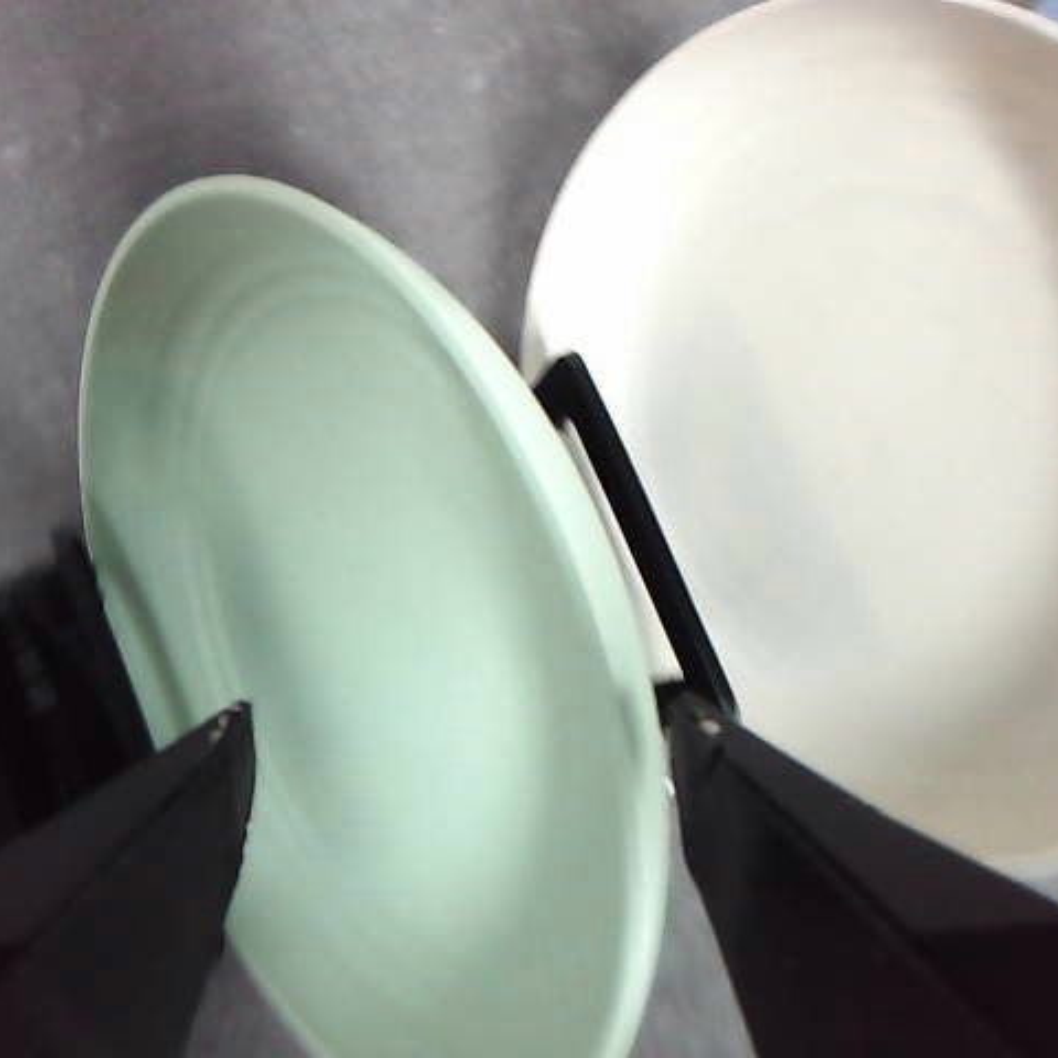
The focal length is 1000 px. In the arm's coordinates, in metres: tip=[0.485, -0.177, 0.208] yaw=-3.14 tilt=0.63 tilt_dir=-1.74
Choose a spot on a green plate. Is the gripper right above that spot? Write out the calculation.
Green plate: at (347, 534)
Spot straight below the gripper: (414, 757)
Error right in the image ≈ -0.016 m
Error up in the image ≈ 0.049 m
Image right, in the arm's axes = (cos(yaw), sin(yaw)) = (cos(-3.14), sin(-3.14)) = (-1.000, -0.002)
Image up, in the arm's axes = (-sin(yaw), cos(yaw)) = (0.002, -1.000)
Move = error right × image right + error up × image up = -0.016 × (-1.000, -0.002) + 0.049 × (0.002, -1.000) = (0.016, -0.049) m
Goal = tip + move = (0.485, -0.177) + (0.016, -0.049) = (0.501, -0.226) m
Length of the move = √(0.016² + (-0.049)²) = 0.052 m
Lined up (within 0.02 m)? 0.052 ≥ 0.02, so no
